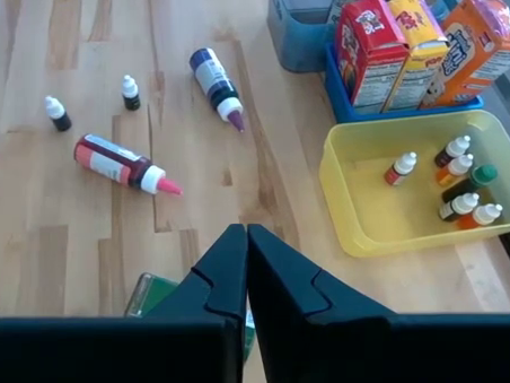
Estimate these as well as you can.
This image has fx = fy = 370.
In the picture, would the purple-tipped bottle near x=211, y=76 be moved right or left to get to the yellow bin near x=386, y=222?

Right

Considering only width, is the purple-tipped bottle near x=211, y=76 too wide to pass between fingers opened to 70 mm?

No

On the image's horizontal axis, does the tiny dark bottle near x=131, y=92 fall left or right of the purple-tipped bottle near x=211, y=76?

Left

